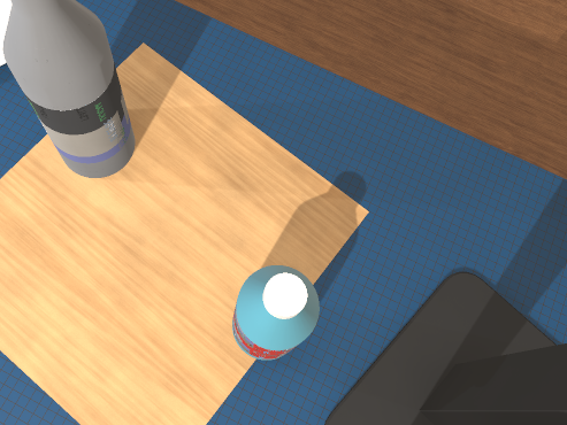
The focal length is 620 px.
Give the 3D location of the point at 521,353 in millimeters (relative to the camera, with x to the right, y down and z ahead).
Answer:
(171, 100, 461)

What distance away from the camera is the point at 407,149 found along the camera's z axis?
657mm

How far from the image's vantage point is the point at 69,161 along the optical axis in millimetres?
577

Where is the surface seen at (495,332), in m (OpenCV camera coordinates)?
(0.198, 0.112, 0.598)

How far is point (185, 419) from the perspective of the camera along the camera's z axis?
0.552 m

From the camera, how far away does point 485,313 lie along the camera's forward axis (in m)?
0.603

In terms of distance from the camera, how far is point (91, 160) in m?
0.564

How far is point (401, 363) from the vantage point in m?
0.579

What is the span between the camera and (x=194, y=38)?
26.38 inches

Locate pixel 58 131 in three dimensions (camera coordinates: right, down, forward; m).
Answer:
(-0.190, -0.068, 0.506)

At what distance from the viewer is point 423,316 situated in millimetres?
595

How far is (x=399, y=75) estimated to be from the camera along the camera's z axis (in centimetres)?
170.9
